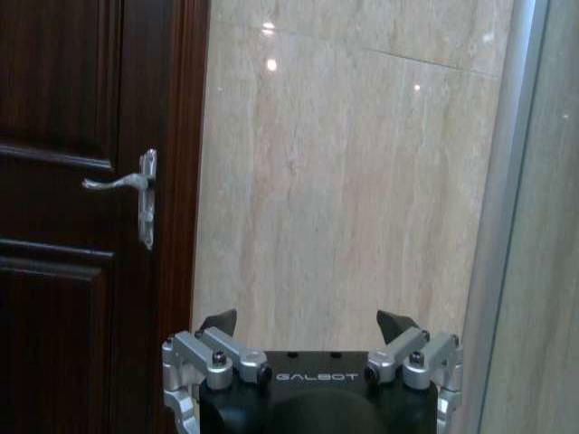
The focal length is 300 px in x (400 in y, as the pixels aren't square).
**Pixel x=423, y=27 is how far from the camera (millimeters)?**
492

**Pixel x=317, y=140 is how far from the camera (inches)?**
19.6

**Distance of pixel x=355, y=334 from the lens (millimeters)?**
537

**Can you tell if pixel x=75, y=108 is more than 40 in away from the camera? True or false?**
False.

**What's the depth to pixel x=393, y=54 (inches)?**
19.4

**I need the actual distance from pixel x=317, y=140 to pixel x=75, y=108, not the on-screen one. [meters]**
0.472

